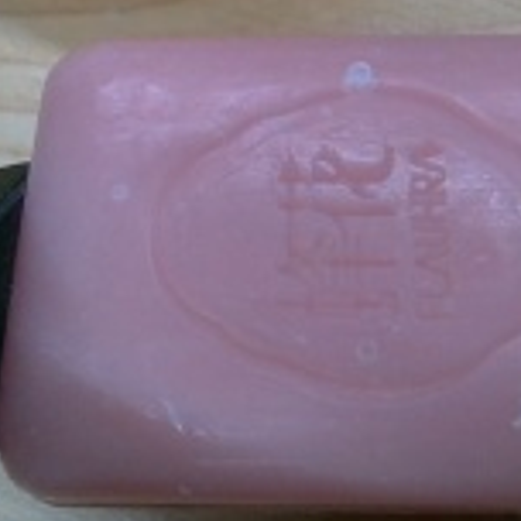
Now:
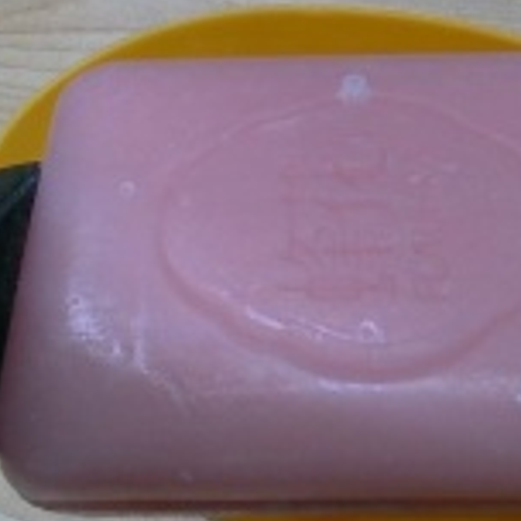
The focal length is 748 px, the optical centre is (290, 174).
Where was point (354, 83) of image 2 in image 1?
moved
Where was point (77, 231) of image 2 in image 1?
moved
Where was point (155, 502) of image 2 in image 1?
on the gripper
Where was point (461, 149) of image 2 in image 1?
moved
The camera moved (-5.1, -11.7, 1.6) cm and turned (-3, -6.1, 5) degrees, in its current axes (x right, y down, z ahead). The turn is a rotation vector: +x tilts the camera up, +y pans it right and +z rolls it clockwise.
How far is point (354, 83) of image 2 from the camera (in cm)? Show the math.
In image 1: it moved, so can't triangulate
Depth by eye ≈ 8.4 cm
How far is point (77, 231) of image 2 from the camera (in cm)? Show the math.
In image 1: it moved, so can't triangulate
Depth by eye ≈ 8.0 cm
